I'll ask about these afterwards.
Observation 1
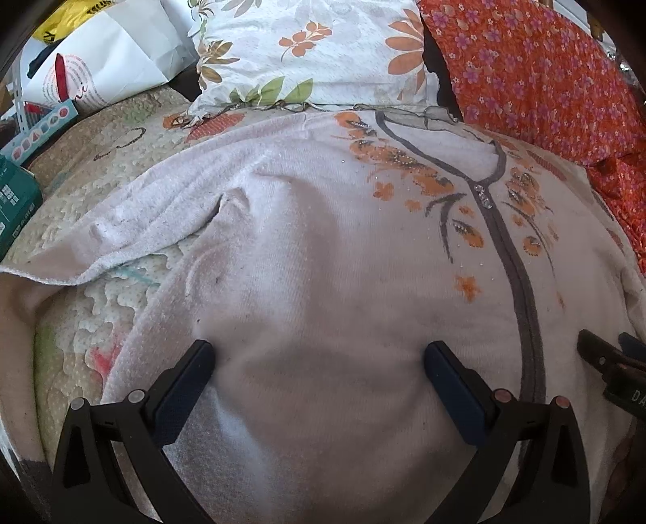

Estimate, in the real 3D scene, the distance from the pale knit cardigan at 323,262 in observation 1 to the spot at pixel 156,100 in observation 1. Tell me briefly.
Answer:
roughly 64.6 cm
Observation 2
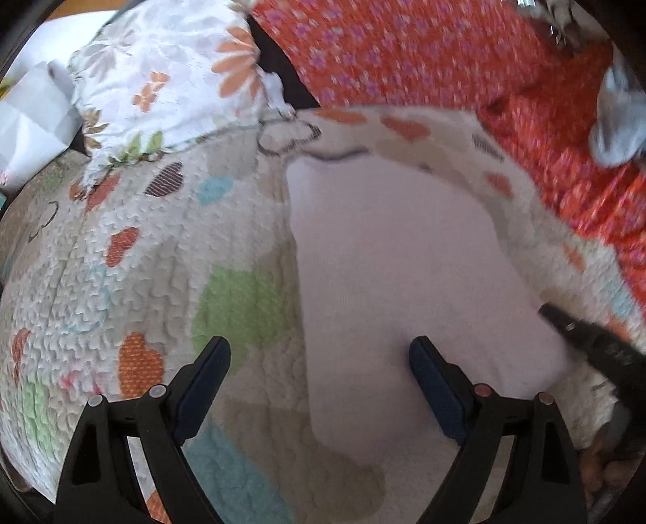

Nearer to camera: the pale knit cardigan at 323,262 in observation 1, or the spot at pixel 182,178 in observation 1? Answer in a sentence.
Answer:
The pale knit cardigan at 323,262 in observation 1 is closer to the camera.
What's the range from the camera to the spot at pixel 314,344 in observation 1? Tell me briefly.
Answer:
Estimated at 10.6 cm.
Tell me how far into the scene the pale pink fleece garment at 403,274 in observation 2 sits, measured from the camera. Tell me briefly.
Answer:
Depth: 20.1 cm.
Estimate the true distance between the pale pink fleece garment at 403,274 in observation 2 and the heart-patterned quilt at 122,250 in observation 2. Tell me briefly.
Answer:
31.8 cm
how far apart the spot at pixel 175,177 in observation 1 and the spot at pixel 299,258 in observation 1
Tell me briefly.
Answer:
12.4 cm or so.
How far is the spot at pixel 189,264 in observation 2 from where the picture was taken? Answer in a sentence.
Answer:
I'd say 20.9 cm.
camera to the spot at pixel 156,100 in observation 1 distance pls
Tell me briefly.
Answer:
40.8 cm from the camera.
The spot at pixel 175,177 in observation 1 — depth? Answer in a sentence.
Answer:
The spot at pixel 175,177 in observation 1 sits about 16.2 cm away.
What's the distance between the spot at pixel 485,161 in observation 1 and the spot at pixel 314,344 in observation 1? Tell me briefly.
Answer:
Looks like 26.5 cm.
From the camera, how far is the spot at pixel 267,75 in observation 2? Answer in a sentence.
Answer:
The spot at pixel 267,75 in observation 2 sits about 34.4 cm away.
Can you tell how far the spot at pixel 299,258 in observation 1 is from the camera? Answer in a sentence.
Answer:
I'd estimate 13.9 cm.
